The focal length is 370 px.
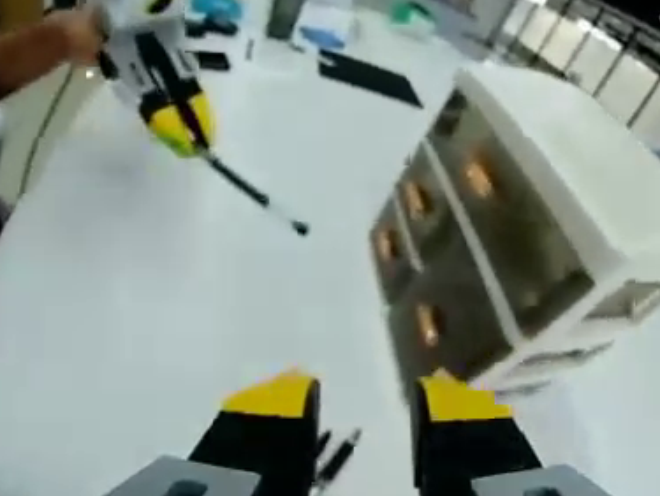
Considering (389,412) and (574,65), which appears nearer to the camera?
(389,412)

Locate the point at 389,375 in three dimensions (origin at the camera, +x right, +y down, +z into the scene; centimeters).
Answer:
(5.2, 11.8, 32.5)

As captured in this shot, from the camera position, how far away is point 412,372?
1.000ft

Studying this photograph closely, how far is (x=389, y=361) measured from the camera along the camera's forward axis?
1.100 feet

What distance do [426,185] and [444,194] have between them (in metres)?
0.031

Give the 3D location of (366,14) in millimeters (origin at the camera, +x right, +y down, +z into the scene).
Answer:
(139, -1001, 1379)

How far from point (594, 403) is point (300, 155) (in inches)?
20.60

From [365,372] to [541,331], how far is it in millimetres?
172

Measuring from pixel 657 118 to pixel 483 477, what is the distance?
5.901m

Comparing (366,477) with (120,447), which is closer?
(120,447)

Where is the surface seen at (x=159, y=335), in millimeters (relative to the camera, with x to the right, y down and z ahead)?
(-140, 73, 279)

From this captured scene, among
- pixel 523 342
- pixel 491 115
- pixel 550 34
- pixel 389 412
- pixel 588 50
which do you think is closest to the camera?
pixel 523 342

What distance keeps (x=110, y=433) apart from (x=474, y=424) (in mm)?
253

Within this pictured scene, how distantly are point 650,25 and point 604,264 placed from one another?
20.470 feet

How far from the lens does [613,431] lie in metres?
0.336

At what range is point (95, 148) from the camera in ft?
1.241

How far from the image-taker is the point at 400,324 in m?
0.336

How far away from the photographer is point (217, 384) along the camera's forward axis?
0.271 metres

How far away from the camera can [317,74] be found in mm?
722

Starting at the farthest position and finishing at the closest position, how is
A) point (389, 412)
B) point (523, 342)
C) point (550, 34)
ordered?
point (550, 34) → point (389, 412) → point (523, 342)

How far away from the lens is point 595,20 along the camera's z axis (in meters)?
4.008

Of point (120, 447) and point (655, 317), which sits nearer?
point (120, 447)

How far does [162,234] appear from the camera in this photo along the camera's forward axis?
343mm
